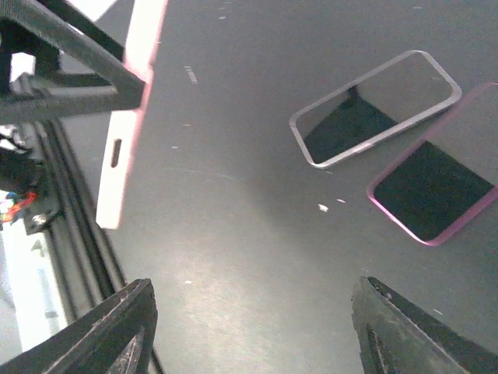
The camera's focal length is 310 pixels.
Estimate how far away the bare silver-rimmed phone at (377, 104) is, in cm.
28.9
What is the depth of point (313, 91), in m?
0.342
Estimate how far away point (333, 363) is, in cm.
24.7
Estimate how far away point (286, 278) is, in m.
0.285
